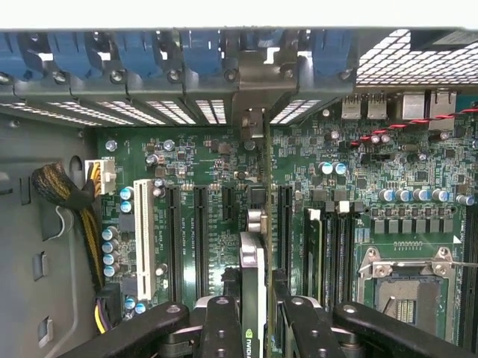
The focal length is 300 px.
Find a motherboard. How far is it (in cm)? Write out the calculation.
Pixel: (369, 216)
Edge pixels: (102, 203), (470, 229)
Size in pixels = √((470 - 102)² + (229 - 203)²) = 369 px
Actual size ≈ 28.0 cm
Depth = focal length × actual size / size in pixels = 300 × 28.0 / 369 = 22.8 cm
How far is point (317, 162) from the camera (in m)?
0.218
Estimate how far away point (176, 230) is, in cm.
21.9
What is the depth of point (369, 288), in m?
0.225
